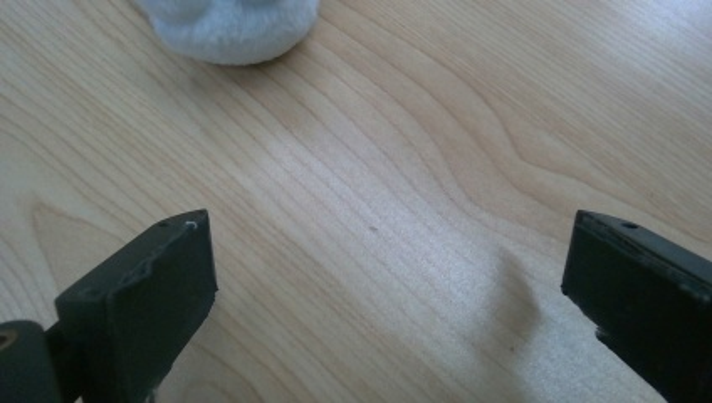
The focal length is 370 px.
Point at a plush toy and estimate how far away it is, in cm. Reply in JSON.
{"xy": [220, 31], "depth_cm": 10.8}
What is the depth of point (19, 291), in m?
0.108
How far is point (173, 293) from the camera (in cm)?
7.1
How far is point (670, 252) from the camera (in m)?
0.067
